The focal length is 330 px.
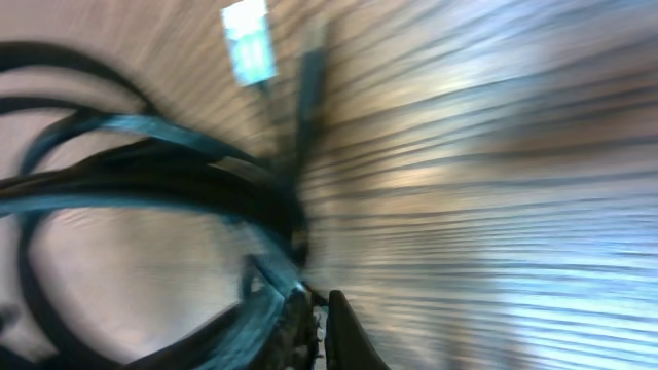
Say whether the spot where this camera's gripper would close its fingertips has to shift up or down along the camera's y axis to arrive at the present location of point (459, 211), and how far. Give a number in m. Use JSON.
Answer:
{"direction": "up", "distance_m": 0.025}

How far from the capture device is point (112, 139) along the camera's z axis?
26.1 cm

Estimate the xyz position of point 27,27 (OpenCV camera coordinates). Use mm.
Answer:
(-269, -141, 298)

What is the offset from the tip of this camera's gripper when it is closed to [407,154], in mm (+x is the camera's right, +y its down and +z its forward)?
(31, -46, 30)

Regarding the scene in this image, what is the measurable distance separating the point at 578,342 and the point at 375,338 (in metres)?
0.084

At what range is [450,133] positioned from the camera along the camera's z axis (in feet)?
0.372

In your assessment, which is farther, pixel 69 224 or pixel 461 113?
pixel 69 224

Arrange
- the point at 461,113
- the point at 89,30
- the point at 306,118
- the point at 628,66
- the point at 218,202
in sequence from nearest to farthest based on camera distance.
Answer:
the point at 628,66 → the point at 461,113 → the point at 306,118 → the point at 218,202 → the point at 89,30

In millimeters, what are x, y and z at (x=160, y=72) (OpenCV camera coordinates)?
(-99, -67, 199)

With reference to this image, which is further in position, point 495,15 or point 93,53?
point 93,53

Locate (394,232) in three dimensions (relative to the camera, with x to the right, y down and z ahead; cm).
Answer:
(2.8, 2.1, 13.9)

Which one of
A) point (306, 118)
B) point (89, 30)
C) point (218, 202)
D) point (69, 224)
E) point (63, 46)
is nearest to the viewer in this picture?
point (306, 118)

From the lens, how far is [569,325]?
0.363 ft

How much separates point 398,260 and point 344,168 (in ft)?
0.150

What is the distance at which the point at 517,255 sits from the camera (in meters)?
0.113

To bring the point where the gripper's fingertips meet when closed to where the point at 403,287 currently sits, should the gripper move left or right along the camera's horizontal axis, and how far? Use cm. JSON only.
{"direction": "right", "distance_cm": 3.4}

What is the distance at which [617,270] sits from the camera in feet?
0.321

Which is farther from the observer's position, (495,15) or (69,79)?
(69,79)

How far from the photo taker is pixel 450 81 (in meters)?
0.108

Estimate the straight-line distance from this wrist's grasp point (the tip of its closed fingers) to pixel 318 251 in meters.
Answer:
0.074

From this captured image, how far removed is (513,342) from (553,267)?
0.119ft

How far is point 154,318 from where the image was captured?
342 millimetres

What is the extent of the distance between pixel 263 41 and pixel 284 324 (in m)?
0.122

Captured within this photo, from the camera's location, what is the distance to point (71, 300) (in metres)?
0.548

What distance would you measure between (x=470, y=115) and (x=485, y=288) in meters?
0.064

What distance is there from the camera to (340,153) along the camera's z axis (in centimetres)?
14.2
